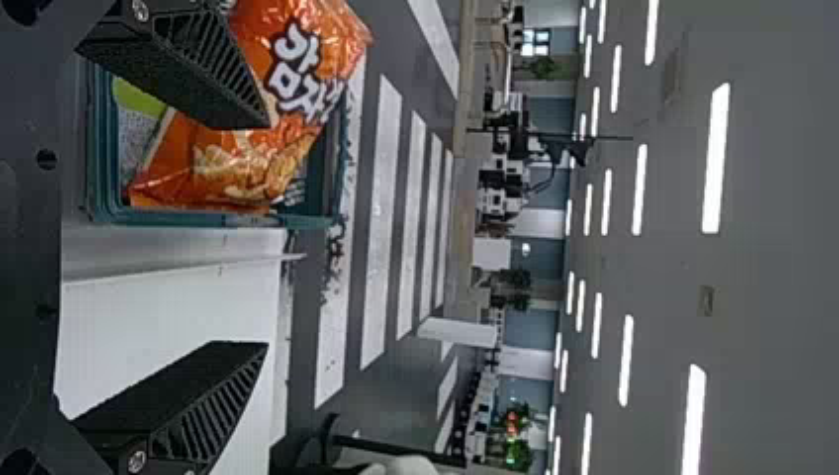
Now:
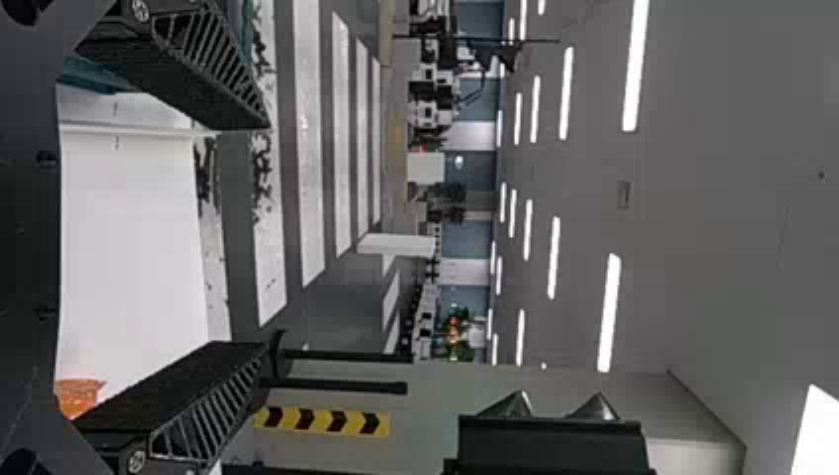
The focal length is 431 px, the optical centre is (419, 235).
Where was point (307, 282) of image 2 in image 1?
[365, 364]
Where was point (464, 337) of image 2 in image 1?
[522, 436]
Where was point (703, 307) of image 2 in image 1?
[815, 447]
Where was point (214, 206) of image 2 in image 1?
[288, 288]
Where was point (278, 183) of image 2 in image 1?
[347, 266]
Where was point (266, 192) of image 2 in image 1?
[335, 276]
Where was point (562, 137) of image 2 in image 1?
[636, 232]
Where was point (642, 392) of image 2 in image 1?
out of view
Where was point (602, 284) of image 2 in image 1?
[682, 395]
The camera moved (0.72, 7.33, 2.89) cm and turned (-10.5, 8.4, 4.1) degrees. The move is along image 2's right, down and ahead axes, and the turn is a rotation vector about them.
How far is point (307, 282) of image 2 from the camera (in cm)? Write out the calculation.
Same point in image 1: (365, 364)
Lens distortion: small
Without the rotation = (365, 364) rotated by (10.5, -8.4, -4.1) degrees = (309, 290)
Disparity in y = 290 - 282 = 8 px, too small to triangulate
Depth ≈ 334.4 cm
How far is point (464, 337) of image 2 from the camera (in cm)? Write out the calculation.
Same point in image 1: (522, 436)
Lens distortion: small
Without the rotation = (522, 436) rotated by (10.5, -8.4, -4.1) degrees = (463, 338)
Disparity in x = 463 - 464 = -1 px, too small to triangulate
Depth ≈ 1092.2 cm
